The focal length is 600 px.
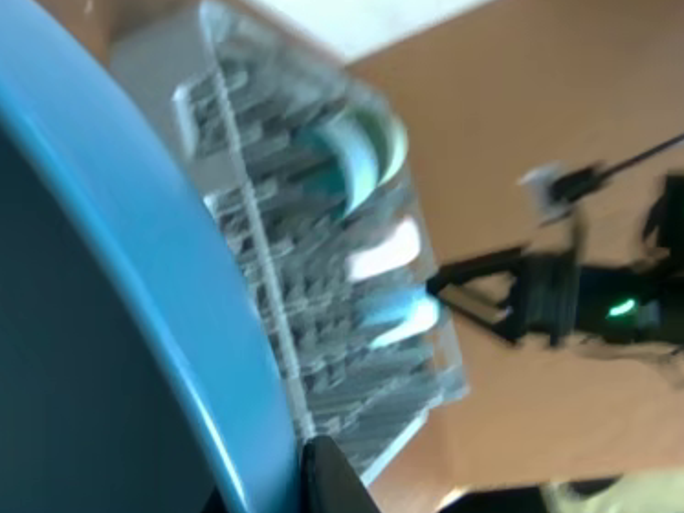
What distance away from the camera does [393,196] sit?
921 millimetres

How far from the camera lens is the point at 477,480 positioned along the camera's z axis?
1.081m

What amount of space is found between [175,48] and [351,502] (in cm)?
50.5

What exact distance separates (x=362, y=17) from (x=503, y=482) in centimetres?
83.3

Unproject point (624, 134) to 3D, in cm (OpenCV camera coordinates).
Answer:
(43.7, -19.0, 96.4)

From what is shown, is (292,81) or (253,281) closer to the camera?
(253,281)

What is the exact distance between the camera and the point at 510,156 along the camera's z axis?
1033 mm

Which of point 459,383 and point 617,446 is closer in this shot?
point 459,383

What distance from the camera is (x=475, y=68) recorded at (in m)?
1.049

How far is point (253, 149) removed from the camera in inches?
26.38

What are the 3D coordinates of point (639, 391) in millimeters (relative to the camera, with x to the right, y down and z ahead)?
(468, 213, 982)

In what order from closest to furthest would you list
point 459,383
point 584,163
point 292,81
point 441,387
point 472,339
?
point 292,81 < point 441,387 < point 459,383 < point 584,163 < point 472,339

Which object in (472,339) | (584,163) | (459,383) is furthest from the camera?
(472,339)

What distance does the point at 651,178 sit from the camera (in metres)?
0.950

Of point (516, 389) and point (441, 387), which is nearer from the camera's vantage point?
point (441, 387)

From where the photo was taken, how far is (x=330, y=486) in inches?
2.89

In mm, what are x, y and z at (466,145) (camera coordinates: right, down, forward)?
(215, -193, 1062)

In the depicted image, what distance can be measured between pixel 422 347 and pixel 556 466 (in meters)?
0.385

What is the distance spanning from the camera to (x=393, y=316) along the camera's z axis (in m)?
0.799

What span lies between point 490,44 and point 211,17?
2.170ft

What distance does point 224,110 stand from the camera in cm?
48.9

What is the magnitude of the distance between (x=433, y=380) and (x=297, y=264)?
11.02 inches

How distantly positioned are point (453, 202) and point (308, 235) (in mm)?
398
